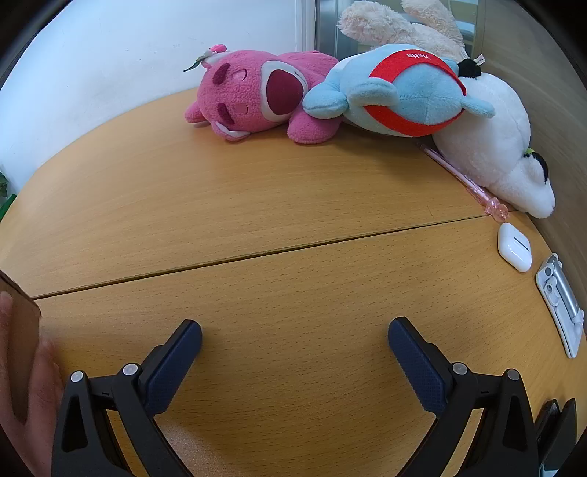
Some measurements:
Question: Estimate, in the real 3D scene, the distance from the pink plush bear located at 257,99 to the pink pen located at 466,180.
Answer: approx. 9.7 inches

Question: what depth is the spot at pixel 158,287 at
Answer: approx. 5.0 inches

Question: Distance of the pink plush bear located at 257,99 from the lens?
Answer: approx. 7.5 inches

